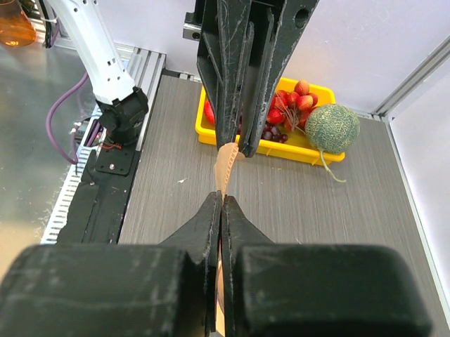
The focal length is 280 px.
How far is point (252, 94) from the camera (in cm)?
17.1
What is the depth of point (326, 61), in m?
0.78
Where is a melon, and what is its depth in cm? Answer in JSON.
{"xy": [332, 129], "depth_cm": 59.8}
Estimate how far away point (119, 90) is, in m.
0.49
